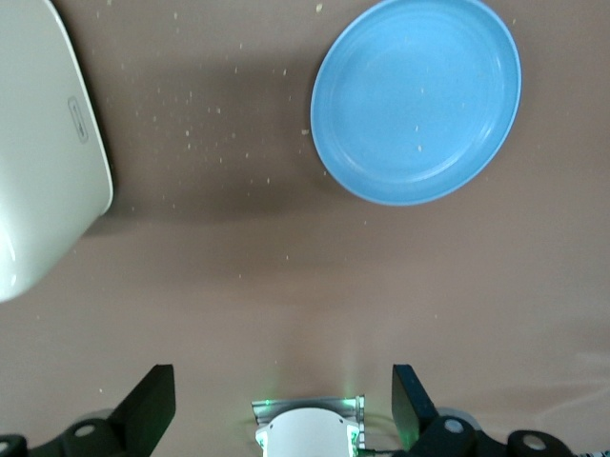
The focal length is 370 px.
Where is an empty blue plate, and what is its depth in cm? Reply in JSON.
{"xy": [419, 100], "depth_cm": 36.2}
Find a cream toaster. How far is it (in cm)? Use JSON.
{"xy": [38, 161], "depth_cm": 27.1}
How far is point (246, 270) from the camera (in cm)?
47.6
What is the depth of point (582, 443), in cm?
76.4
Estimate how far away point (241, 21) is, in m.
0.323
